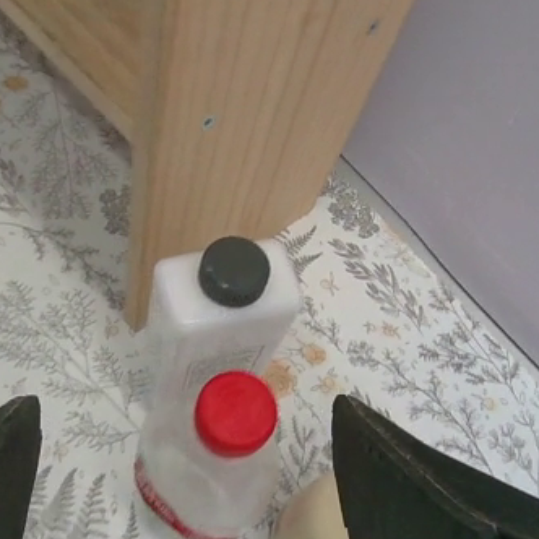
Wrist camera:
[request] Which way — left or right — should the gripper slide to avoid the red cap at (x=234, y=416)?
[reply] left
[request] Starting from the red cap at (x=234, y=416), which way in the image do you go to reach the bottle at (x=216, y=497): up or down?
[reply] down
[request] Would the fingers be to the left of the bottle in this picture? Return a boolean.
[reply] True
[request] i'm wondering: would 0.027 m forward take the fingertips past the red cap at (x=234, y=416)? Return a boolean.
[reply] False
